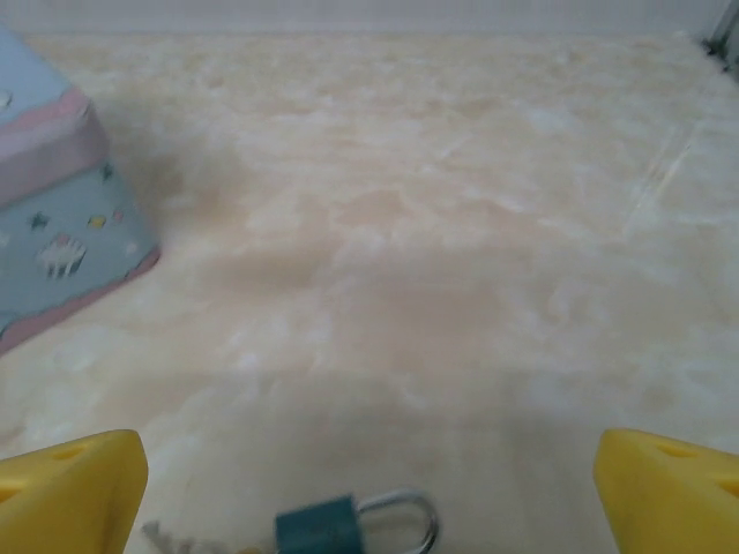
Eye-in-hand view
Q: From the wrist camera, does the small dark teal padlock near x=319, y=530 show up left or right of the gripper?
A: Left
Q: Tell me how much farther the gripper must advance to line up with the key near x=165, y=537. Give it in m. No need to be exact.
A: 0.02 m
Q: For the fingers to point straight at the key near x=165, y=537, how much horizontal and vertical travel is needed, in m? No need to be exact.
A: Left by 0.06 m, down by 0.06 m
Q: What depth does the camera see the small dark teal padlock near x=319, y=530 at, in m? No need to be exact.
A: 0.13 m
